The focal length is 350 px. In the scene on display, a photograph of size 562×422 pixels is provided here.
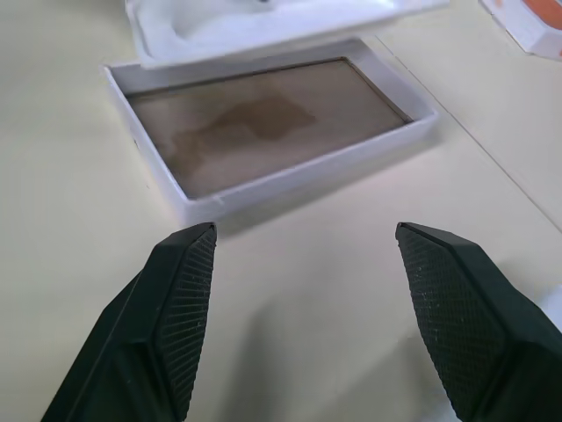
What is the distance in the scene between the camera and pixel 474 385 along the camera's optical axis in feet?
0.212

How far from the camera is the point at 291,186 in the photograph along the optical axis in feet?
0.593

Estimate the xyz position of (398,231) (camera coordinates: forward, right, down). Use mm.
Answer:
(106, 37, 6)

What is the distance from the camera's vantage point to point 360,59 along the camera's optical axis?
0.894 ft

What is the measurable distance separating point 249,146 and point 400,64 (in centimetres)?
17.0

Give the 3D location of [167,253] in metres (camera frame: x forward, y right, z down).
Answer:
(0.074, -0.023, 0.009)

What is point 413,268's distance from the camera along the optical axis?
0.310 ft

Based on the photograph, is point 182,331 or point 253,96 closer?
point 182,331

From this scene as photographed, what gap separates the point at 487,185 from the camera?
23.1 cm

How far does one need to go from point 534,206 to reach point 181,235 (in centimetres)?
24.7

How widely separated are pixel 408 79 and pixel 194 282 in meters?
0.262

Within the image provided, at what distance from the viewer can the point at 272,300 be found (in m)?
0.144

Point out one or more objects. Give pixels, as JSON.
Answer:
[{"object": "box", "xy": [271, 133]}]

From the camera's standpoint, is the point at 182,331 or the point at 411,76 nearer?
the point at 182,331

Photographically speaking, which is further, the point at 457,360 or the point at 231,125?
the point at 231,125

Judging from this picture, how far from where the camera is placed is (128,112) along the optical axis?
0.171 m

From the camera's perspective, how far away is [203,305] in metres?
0.082

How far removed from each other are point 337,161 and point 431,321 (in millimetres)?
120
